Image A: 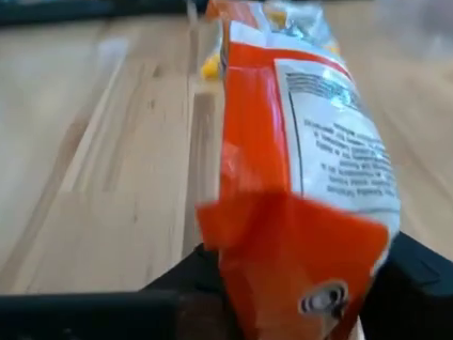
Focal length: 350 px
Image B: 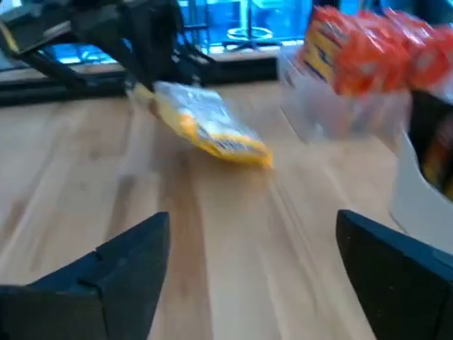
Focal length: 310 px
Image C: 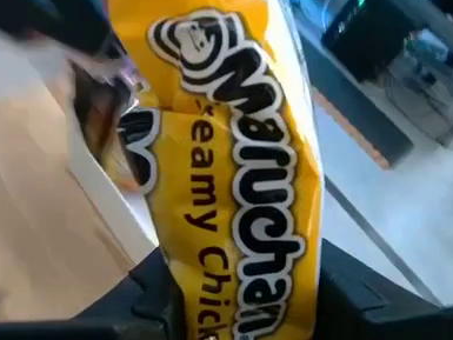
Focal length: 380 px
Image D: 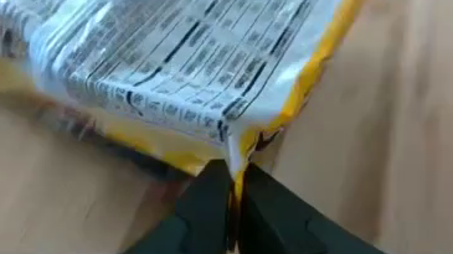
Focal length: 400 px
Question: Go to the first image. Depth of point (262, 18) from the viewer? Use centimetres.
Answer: 10.9

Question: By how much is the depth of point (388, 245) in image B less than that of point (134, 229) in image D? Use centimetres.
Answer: 6.7

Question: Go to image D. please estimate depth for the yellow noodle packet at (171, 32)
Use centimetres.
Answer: 10.6

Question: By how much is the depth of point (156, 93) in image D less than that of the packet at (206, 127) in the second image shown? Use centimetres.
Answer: 17.3

